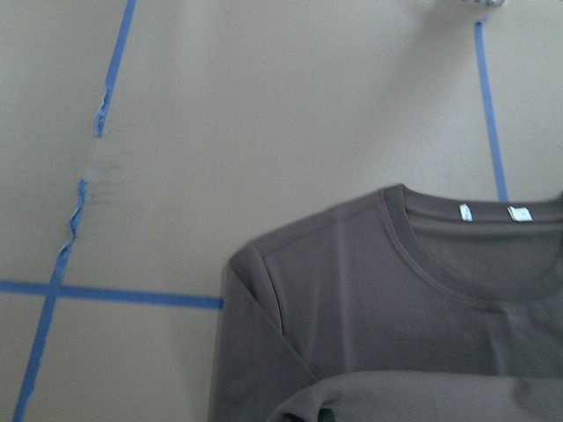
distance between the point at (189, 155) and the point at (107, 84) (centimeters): 11.3
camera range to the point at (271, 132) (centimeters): 39.5
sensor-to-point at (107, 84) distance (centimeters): 40.0
